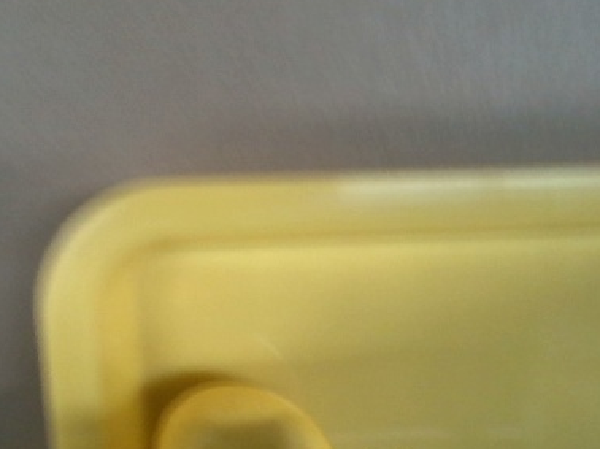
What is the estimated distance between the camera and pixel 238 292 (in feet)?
0.629

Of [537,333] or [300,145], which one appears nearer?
[300,145]

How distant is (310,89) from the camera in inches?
7.30

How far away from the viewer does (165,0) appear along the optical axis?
0.175 meters

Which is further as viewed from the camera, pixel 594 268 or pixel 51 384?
pixel 594 268

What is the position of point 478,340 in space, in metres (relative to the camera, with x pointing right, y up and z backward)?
(0.059, -0.039, -0.210)

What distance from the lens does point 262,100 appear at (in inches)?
7.22

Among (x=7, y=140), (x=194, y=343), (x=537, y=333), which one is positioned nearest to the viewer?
(x=7, y=140)

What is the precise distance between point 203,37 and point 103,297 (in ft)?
0.270

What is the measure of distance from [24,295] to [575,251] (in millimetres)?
180

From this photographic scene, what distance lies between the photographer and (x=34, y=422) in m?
0.187

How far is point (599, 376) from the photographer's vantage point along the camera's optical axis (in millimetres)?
222

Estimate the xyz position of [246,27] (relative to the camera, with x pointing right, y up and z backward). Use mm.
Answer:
(-16, 56, -179)

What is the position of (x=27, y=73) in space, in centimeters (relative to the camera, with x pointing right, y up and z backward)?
(-7.8, 4.3, -17.1)

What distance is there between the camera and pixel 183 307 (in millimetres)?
189

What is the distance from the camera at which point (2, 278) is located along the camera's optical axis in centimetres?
17.9

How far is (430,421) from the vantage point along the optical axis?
21.1cm

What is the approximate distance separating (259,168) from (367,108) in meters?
0.037

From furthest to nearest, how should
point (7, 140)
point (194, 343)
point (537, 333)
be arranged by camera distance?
point (537, 333), point (194, 343), point (7, 140)

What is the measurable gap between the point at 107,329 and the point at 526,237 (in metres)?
0.139

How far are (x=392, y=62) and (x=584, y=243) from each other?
90mm

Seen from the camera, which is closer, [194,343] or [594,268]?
[194,343]

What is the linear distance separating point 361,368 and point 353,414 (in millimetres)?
17
